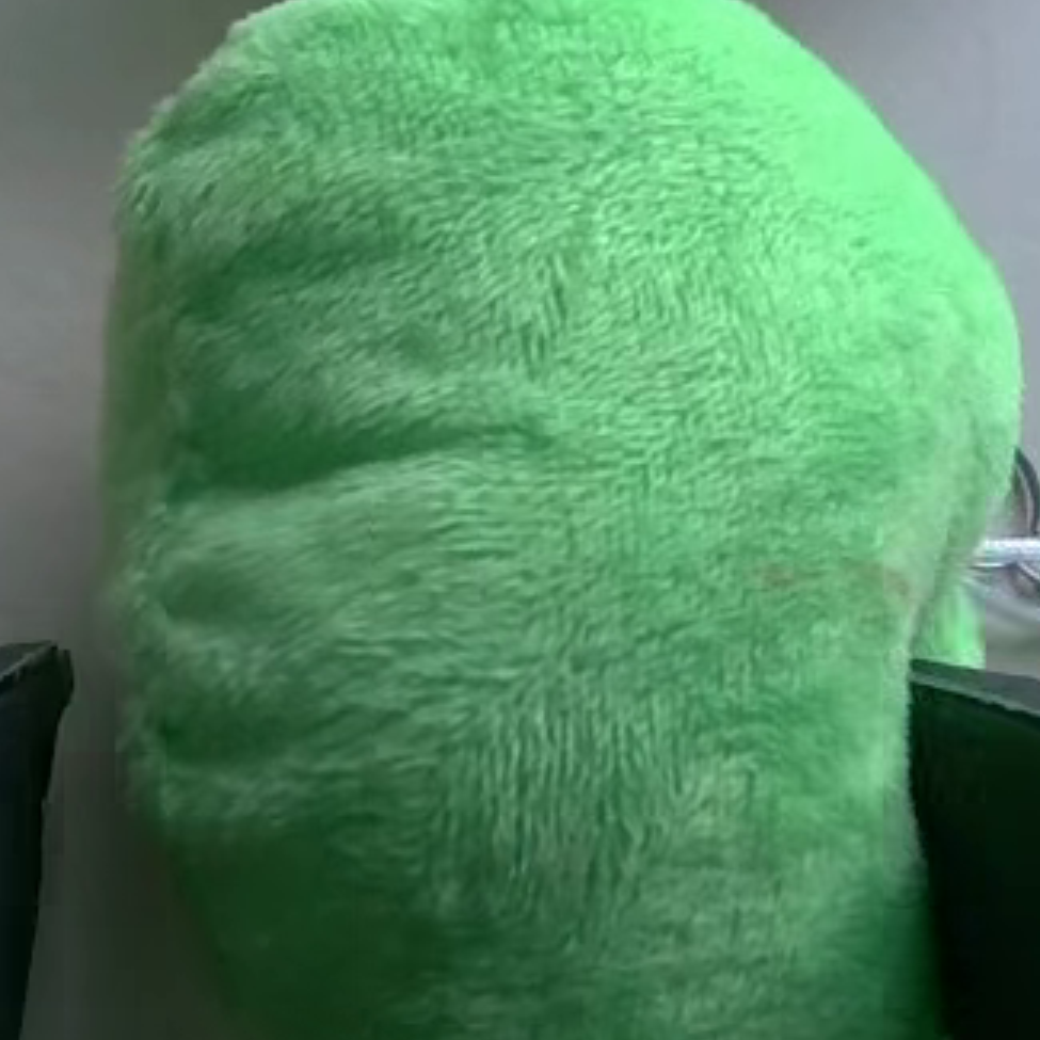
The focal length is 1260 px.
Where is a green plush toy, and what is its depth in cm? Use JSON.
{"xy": [548, 580], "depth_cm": 7.4}
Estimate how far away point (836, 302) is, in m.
0.09
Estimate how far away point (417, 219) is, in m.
0.08
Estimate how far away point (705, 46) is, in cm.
9.1
